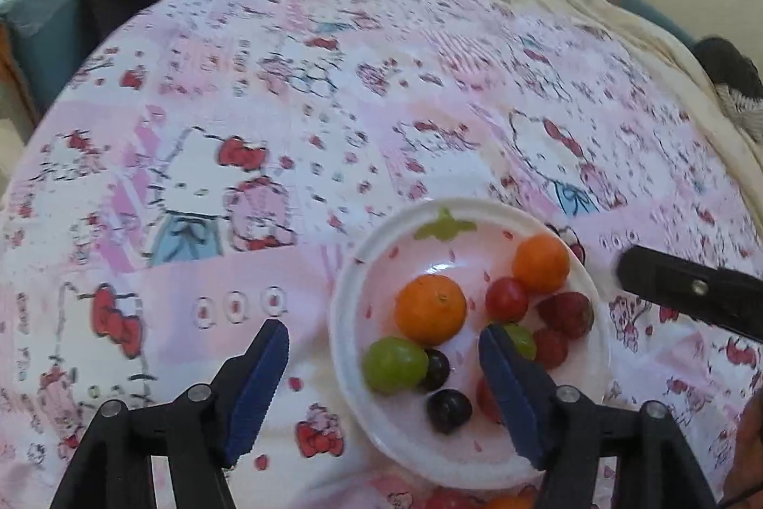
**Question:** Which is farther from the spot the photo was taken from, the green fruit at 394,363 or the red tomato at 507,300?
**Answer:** red tomato

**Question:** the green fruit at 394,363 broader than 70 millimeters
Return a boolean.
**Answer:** false

